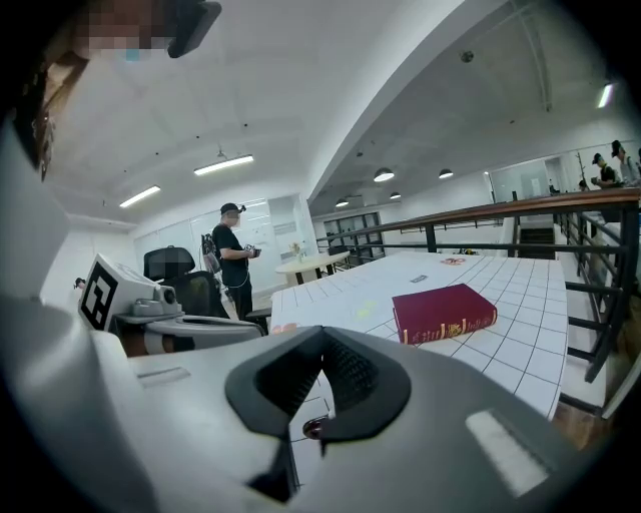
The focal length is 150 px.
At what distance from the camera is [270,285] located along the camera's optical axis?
3.908 meters

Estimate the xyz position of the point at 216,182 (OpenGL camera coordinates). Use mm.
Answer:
(-2719, 1794, -3183)

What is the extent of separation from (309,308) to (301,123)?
145.78 inches

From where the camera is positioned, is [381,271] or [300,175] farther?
[300,175]

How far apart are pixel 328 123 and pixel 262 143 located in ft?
6.483

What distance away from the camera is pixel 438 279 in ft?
1.650

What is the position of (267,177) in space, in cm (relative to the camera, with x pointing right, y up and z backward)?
(-142.9, 194.1, -353.0)

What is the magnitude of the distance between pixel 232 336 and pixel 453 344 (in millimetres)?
363

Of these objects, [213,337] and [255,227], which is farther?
[255,227]

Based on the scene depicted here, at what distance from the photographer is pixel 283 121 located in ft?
8.202

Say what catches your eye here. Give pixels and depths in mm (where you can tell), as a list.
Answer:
- person (234, 255)
- book (444, 313): 259 mm

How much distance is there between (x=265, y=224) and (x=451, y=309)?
3971mm

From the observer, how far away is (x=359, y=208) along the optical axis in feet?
18.956

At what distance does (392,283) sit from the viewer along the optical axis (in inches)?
23.68

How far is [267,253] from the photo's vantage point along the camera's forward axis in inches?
150.23

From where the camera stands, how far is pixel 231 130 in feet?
7.481

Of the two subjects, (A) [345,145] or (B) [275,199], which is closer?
(A) [345,145]

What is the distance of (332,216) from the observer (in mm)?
5690
